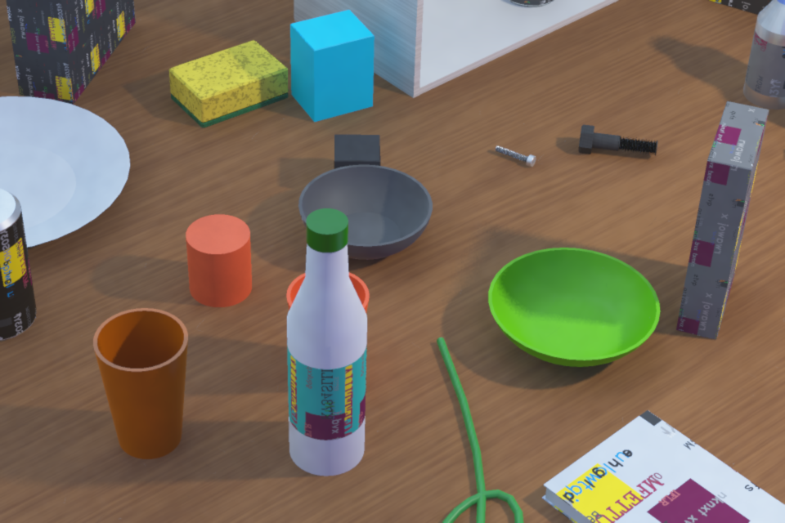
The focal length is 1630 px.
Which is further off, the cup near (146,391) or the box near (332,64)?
the box

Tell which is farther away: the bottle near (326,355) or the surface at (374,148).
the surface at (374,148)

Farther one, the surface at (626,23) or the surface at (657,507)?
the surface at (626,23)

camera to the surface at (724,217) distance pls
1.3 metres

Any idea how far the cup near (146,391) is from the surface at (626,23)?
0.8 metres

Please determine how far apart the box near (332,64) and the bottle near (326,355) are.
0.5 metres

